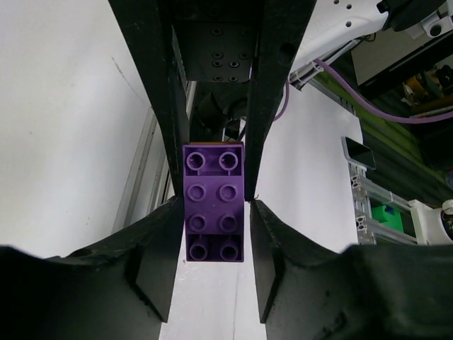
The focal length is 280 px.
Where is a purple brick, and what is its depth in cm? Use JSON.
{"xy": [213, 166], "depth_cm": 14.5}
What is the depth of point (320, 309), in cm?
4.3
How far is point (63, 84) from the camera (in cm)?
41.1
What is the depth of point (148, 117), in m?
0.478
